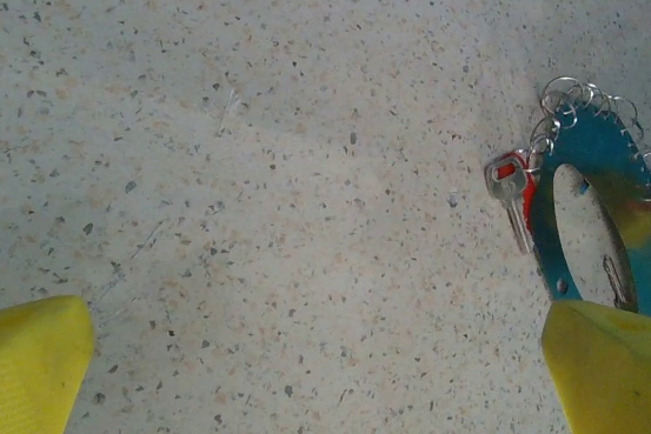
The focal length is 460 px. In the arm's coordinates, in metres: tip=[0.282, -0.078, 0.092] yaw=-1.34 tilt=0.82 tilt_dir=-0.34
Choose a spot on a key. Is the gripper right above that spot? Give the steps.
Key: at (506, 178)
Where the gripper would land: (201, 286)
Gap right in the image: about 0.162 m
Gap up in the image: about 0.049 m
Image right, in the arm's axes = (cos(yaw), sin(yaw)) = (cos(-1.34), sin(-1.34)) = (0.229, -0.973)
Image up, in the arm's axes = (-sin(yaw), cos(yaw)) = (0.973, 0.229)
Move = gap right * image right + gap up * image up = 0.162 * (0.229, -0.973) + 0.049 * (0.973, 0.229) = (0.085, -0.146) m
Goal = tip + move = (0.282, -0.078) + (0.085, -0.146) = (0.367, -0.224) m
Distance to move = sqrt(0.085^2 + (-0.146)^2) = 0.169 m
Lined up (within 0.02 m)? 0.169 >= 0.02, so no
